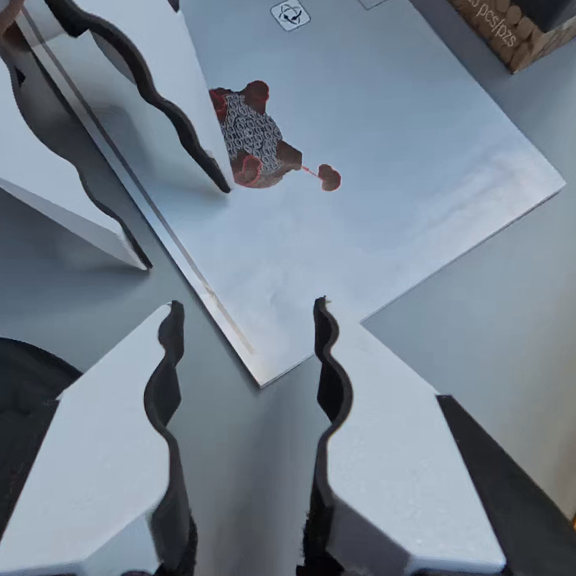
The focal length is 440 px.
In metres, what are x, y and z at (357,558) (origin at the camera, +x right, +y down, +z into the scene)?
(0.011, 0.044, 0.066)

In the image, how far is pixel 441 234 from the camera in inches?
8.34

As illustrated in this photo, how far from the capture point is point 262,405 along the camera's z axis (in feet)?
0.57

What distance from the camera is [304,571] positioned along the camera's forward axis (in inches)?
6.10

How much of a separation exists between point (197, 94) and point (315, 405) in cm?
12.7

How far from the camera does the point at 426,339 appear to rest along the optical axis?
0.636 feet

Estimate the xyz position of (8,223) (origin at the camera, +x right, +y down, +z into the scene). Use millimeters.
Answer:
(-123, -27, 186)

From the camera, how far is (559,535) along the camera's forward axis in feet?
0.21

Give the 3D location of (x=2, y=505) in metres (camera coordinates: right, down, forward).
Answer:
(-0.046, 0.036, 0.063)

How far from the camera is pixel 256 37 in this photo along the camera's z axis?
23.5 centimetres

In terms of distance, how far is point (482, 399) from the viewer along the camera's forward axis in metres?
0.19

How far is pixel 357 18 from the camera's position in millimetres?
246

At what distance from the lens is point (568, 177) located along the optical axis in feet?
0.76
